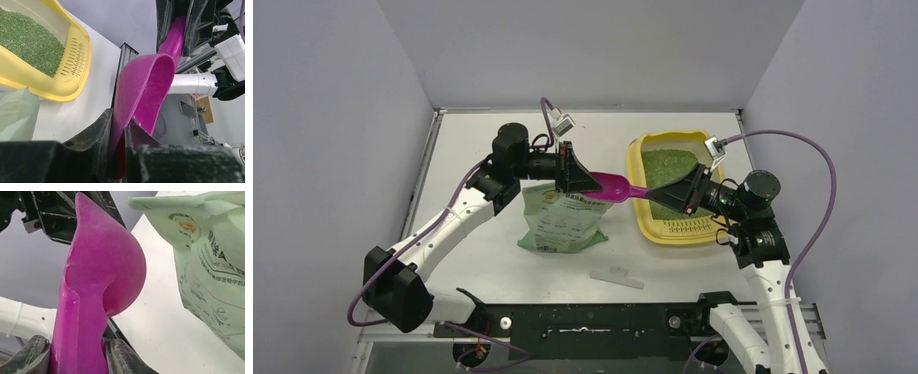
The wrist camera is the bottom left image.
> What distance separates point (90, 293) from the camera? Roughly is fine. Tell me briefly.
6 inches from the camera.
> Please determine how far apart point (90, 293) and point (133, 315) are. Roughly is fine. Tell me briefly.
Approximately 22 inches.
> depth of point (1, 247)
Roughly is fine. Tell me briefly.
It's 32 inches away.
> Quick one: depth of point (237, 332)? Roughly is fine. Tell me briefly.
Approximately 15 inches.
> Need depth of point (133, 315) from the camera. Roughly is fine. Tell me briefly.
Estimated at 28 inches.
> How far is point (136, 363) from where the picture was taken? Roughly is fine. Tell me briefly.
Depth: 4 inches.
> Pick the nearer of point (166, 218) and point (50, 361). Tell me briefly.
Point (50, 361) is closer to the camera.
